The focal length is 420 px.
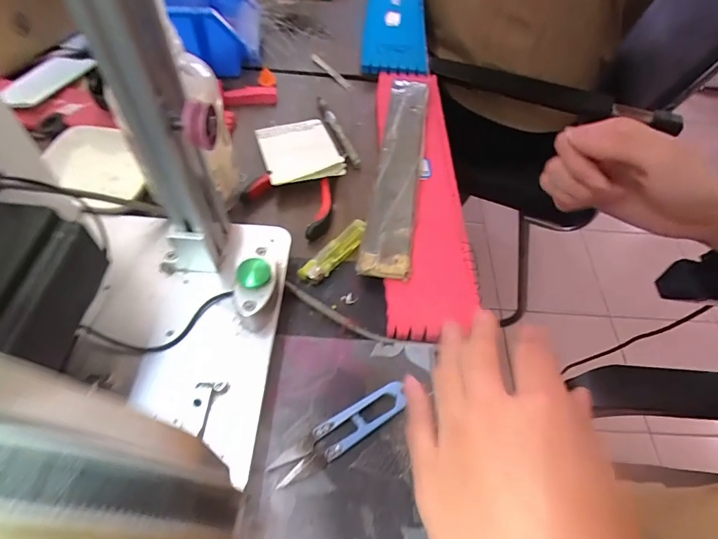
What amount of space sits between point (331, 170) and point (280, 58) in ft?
0.615

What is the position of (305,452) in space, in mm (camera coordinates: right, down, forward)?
(-35, 119, 276)

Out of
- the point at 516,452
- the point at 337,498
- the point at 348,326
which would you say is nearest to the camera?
the point at 516,452

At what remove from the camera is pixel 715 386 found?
37.0 cm

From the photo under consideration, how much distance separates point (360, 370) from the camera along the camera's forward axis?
0.315 meters

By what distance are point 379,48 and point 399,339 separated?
1.270 feet

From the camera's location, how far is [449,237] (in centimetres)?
38.1

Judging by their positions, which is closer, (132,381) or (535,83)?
(132,381)

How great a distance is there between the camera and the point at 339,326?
33.0cm

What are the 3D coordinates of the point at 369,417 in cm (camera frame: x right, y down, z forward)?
(0.7, 10.2, 29.3)

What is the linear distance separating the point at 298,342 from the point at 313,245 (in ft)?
0.326

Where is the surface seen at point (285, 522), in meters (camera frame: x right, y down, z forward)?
(-0.045, 0.153, 0.257)

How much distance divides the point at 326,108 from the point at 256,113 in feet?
0.256

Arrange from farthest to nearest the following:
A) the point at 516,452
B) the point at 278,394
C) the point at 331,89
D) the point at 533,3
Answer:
the point at 533,3, the point at 331,89, the point at 278,394, the point at 516,452

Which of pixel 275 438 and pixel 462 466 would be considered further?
pixel 275 438

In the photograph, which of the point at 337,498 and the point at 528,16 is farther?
the point at 528,16

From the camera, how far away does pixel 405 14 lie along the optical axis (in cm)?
57.8

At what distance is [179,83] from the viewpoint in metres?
0.234

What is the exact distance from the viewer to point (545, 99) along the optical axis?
1.954 feet

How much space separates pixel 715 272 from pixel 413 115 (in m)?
0.310

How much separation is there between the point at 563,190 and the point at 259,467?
0.298 m

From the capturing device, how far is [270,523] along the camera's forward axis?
25.6cm

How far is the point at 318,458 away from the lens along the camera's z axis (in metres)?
0.275
